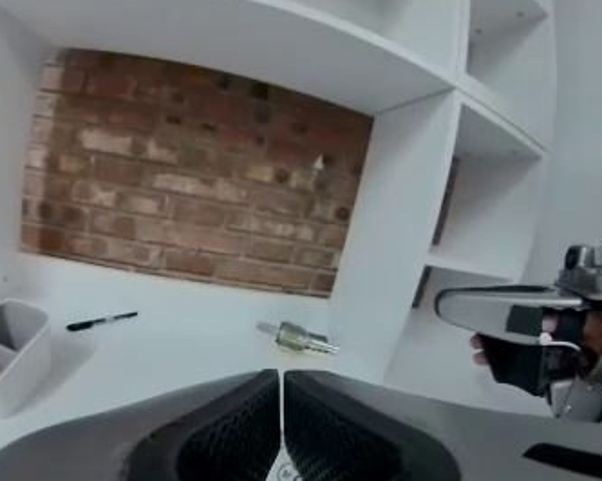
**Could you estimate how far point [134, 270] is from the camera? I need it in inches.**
It's roughly 22.0 in from the lens.

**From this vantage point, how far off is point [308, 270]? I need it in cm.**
69.4 cm from the camera.

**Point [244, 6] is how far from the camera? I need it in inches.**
It's roughly 10.1 in from the lens.

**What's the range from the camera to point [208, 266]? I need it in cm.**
It's roughly 61.2 cm from the lens.

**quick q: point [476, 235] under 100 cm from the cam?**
Yes.

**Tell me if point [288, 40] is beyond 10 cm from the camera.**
Yes.

